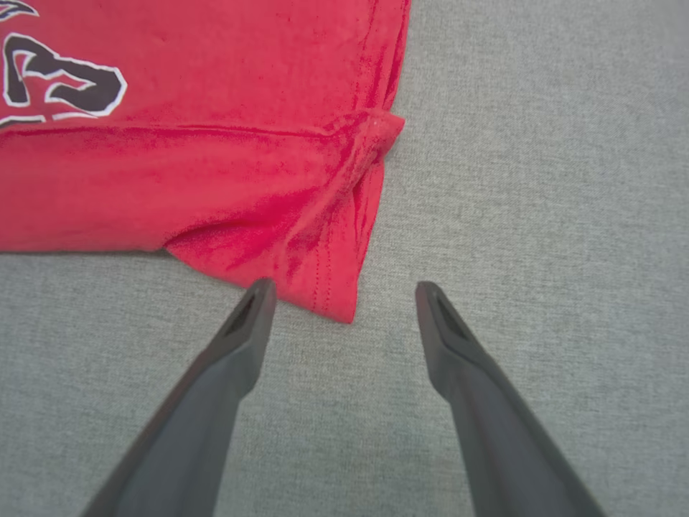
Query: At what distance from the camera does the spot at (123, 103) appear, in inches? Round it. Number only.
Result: 7
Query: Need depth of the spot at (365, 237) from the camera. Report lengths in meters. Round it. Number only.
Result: 0.16
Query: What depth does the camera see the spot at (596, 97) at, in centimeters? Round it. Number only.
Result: 19
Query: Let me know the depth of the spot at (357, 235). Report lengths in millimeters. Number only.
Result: 160
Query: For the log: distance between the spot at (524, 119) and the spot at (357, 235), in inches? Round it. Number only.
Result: 4
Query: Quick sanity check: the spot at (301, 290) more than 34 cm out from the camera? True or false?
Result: false
